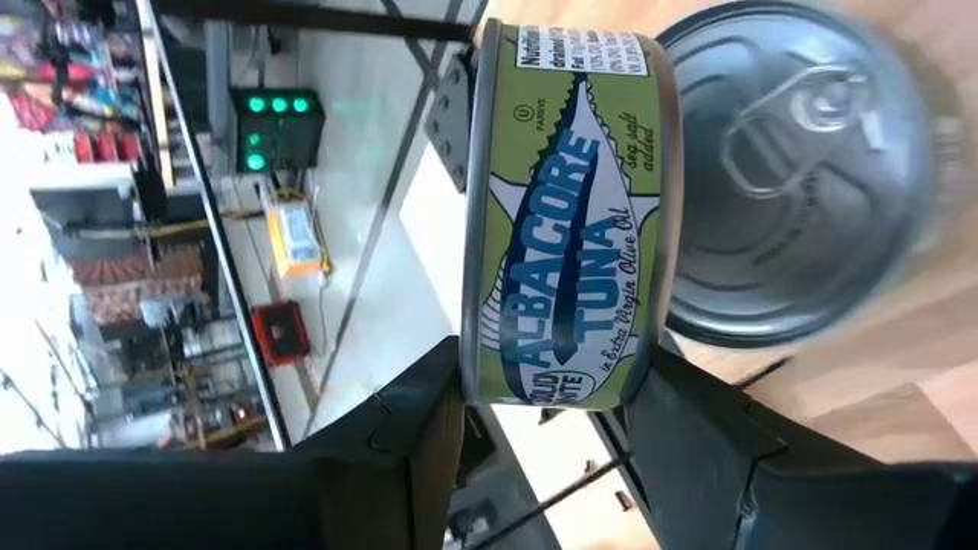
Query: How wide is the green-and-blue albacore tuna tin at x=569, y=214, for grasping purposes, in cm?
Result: 3 cm
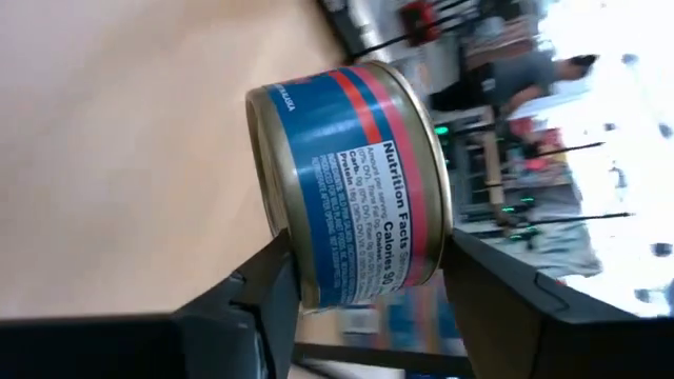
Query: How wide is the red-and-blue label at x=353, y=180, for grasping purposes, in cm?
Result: 3 cm
